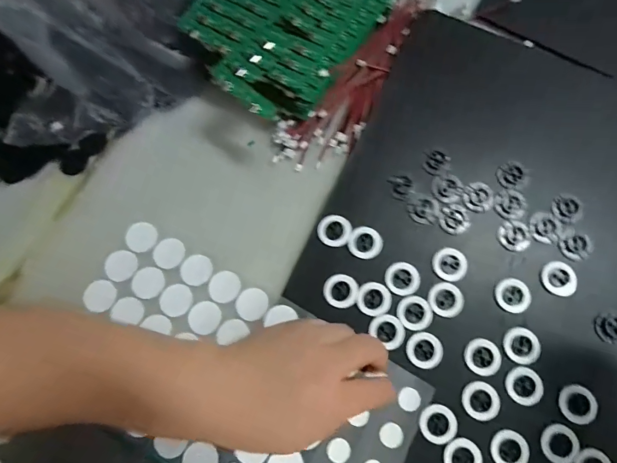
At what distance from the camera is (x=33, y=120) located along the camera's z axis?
0.36m

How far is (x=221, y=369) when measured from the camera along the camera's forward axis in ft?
0.96

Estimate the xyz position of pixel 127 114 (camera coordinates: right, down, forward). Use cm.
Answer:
(-17.5, -11.4, 36.8)

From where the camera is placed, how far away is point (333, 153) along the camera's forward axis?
0.35 m

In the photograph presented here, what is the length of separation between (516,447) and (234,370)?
231mm

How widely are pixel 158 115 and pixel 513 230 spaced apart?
360 millimetres

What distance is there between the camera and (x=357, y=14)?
1.100ft

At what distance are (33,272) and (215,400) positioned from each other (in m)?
0.21

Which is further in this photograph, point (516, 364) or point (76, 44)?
point (76, 44)

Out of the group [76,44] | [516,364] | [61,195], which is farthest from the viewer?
[61,195]

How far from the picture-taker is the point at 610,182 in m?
0.40

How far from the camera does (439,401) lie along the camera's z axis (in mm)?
287

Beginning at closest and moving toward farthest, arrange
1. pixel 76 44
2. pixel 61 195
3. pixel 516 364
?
pixel 516 364 < pixel 76 44 < pixel 61 195

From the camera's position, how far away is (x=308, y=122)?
0.35 metres

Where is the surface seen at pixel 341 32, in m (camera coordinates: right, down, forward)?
(0.032, -0.184, 0.332)

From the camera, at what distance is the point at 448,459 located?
275mm

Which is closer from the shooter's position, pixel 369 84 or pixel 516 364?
pixel 516 364

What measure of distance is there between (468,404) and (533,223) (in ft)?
0.55

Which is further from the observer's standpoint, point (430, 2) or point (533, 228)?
point (430, 2)

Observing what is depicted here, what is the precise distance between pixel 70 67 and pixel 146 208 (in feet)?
0.47

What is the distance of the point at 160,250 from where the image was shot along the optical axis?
339mm

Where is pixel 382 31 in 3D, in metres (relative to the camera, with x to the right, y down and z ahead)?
(0.077, -0.206, 0.366)

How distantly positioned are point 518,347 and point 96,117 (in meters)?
0.43
